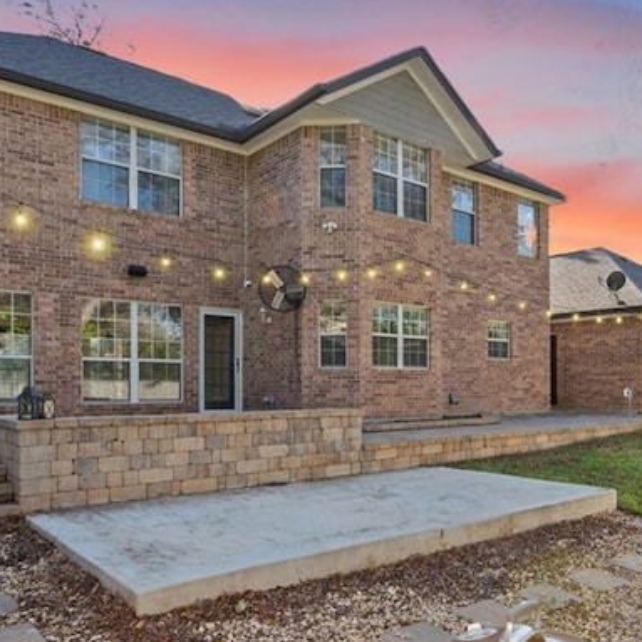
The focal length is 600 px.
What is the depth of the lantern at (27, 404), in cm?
585.2
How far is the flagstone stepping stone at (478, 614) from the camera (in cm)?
392.6
